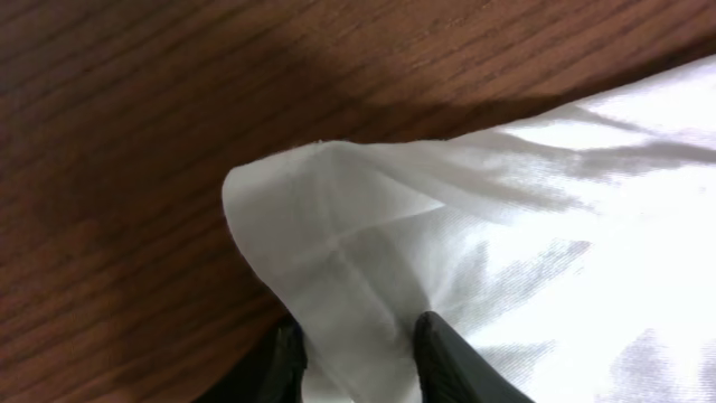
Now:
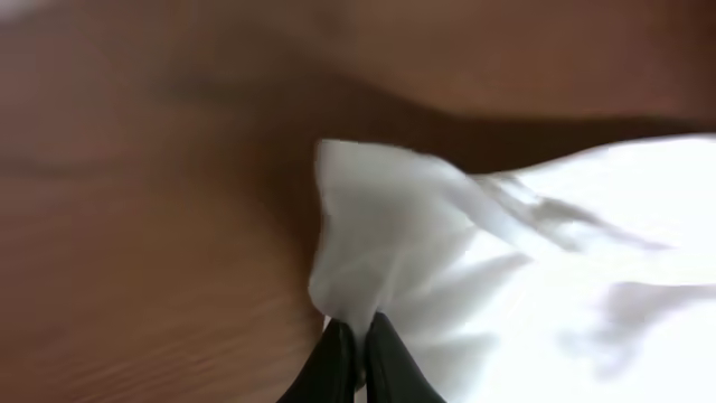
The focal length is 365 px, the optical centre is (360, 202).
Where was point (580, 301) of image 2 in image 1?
[647, 305]
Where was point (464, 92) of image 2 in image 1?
out of view
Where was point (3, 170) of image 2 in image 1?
out of view
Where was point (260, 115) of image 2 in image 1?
out of view
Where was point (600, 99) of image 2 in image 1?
out of view
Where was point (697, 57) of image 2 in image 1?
out of view
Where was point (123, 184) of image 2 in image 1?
out of view
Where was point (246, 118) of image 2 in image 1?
out of view
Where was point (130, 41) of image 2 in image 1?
out of view
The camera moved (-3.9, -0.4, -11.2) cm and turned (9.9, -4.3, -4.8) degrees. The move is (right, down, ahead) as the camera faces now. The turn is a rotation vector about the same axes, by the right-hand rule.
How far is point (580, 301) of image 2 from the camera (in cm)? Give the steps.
In image 1: (647, 305)
Lens distortion: small
Corrected for the turn = (647, 305) rotated by (-9.9, 4.3, 4.8) degrees = (705, 417)
Disparity in x = 705 − 580 = 125 px
Pixels from centre = 705 − 360 = 345 px
Depth = (focal length × move right − pixels from centre × move ahead) / disparity = (365 × (-3.9) − 345 × (-11.2)) / 125 = (-1423.5 − (-3864)) / 125 = 2440.5 / 125 = 19.5 cm
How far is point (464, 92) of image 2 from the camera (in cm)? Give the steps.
In image 1: out of view, so can't triangulate
Depth ≈ 22.1 cm
